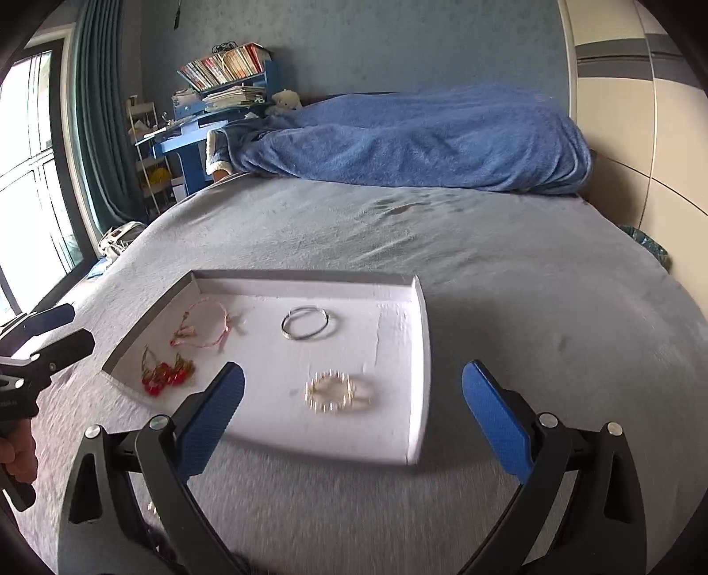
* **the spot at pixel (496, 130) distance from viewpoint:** 26.2 in
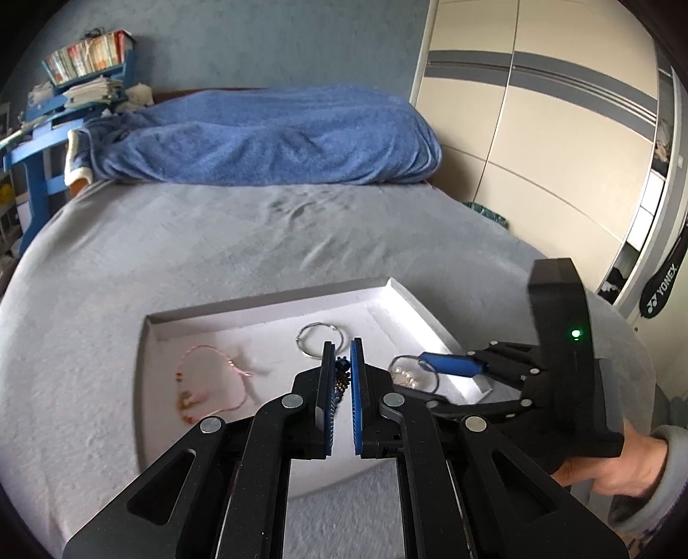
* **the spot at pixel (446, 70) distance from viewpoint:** 50.6 in
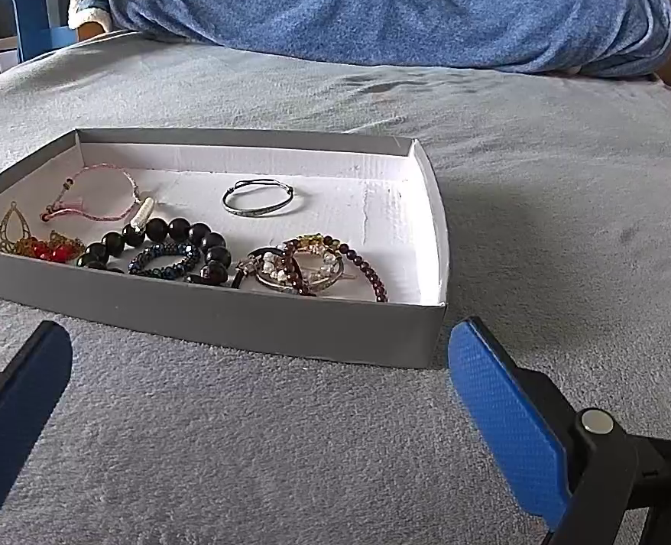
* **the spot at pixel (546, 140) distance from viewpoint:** 18.4 in
